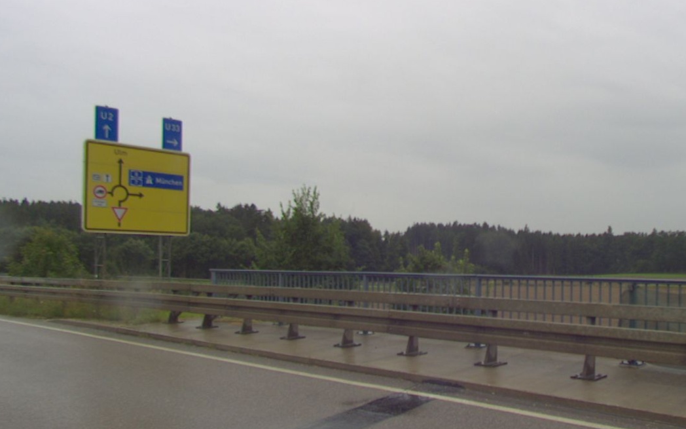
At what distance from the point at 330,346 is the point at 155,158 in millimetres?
11756

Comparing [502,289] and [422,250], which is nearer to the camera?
[502,289]

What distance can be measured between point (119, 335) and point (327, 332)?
4.42 meters

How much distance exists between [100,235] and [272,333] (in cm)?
898

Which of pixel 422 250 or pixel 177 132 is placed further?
pixel 177 132

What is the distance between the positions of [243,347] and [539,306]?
4991mm

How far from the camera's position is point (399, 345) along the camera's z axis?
32.0 feet

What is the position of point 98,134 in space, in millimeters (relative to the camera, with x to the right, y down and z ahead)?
(-6486, -2072, 18939)

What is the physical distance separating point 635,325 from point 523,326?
1.42 m

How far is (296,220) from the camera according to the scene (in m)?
25.2

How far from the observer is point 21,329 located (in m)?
15.6

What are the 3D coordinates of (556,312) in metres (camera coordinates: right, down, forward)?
(2.39, 1.07, 7.03)

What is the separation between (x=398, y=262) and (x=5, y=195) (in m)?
10.2

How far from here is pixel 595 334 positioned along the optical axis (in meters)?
6.44

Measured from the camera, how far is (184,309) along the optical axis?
41.9 feet

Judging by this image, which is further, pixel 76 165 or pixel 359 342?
pixel 76 165

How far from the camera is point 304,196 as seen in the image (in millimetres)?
25109

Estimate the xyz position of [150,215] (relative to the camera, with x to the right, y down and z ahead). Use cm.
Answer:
(-539, 7, 1969)

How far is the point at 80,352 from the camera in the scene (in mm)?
11523

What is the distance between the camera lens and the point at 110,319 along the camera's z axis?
609 inches

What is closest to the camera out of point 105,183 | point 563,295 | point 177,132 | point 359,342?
point 563,295

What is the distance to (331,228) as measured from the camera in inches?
986

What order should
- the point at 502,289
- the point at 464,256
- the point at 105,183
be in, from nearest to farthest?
the point at 502,289 → the point at 464,256 → the point at 105,183
